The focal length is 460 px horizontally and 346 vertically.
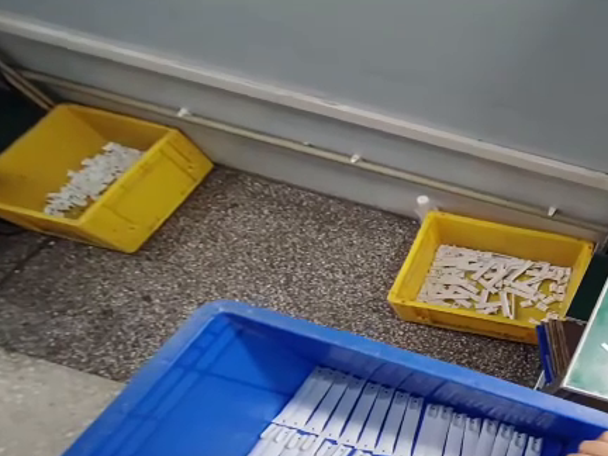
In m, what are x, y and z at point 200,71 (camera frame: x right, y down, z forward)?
(-0.190, -0.451, 1.432)

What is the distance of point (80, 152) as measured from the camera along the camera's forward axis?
2.177 meters

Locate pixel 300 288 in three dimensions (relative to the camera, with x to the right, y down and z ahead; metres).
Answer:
(-0.023, 0.237, 1.555)

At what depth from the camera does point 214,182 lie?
1.950 meters

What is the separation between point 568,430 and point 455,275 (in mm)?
928

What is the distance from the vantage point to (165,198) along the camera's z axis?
1.913 m

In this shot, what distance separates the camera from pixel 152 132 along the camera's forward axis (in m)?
1.942

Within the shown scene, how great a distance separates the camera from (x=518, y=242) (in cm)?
131.0

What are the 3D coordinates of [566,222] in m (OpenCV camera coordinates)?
(0.651, -0.058, 1.139)

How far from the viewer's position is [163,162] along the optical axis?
6.157ft

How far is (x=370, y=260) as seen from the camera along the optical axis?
1543 millimetres

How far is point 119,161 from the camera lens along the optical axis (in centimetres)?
219.1

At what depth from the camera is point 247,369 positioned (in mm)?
557
